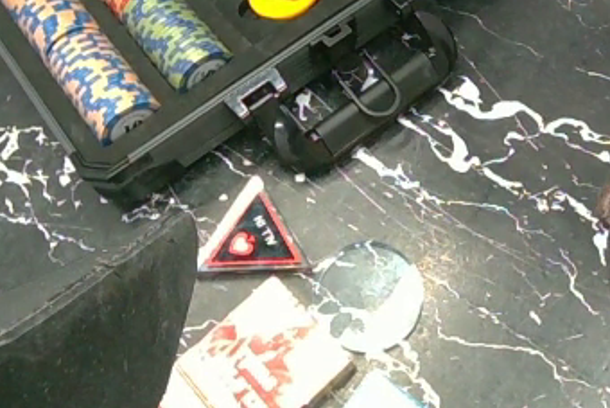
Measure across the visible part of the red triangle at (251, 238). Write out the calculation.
Actual size ≈ 5.5 cm
Edge pixels: (249, 182), (253, 270)
Size in the image = √((253 − 249)² + (270 − 182)²) = 88 px
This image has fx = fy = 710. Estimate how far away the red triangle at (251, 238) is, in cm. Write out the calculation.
Depth = focal length × actual size ÷ size in the image = 710 × 5.5 ÷ 88 = 44.4 cm
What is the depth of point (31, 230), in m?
0.43
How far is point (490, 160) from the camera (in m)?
0.45
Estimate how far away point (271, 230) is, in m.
0.42
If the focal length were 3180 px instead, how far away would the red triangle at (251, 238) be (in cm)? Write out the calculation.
Depth = focal length × actual size ÷ size in the image = 3180 × 5.5 ÷ 88 = 198.8 cm
